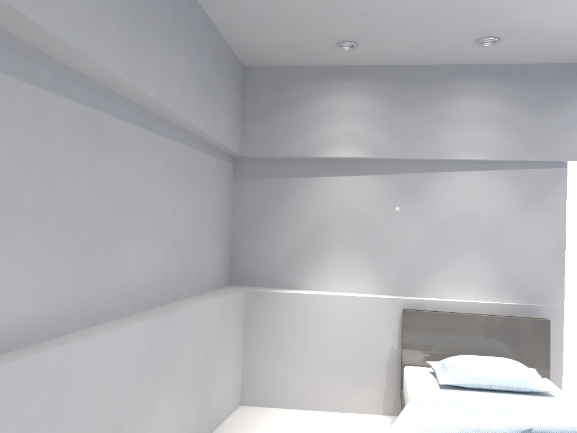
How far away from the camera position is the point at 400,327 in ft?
12.6

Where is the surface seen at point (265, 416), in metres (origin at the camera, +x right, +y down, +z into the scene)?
(-0.17, 1.48, 3.71)

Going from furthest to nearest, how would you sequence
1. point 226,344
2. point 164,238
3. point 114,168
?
1. point 226,344
2. point 164,238
3. point 114,168

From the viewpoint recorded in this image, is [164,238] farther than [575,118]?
No

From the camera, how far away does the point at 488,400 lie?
2.97 meters

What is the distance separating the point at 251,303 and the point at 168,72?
6.48 ft

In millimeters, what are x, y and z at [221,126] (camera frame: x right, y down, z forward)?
(-484, -656, 3624)

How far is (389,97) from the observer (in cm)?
401

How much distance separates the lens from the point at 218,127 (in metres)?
3.55

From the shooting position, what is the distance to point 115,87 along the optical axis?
2.31 m

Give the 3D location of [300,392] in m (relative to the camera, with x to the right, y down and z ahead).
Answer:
(0.09, 1.37, 3.89)

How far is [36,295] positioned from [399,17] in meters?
2.59

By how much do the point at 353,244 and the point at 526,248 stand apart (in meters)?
1.32

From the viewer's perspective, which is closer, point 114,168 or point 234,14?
point 114,168

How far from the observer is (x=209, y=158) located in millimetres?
3694

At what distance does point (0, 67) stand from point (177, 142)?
4.82ft

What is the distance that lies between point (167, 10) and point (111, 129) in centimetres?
74

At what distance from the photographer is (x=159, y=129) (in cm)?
286

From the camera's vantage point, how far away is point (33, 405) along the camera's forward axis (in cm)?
174

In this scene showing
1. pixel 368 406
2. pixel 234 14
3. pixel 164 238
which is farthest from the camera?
pixel 368 406

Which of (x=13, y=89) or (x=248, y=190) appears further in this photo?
(x=248, y=190)

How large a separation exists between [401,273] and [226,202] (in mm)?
1533

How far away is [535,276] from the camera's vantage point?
12.5ft
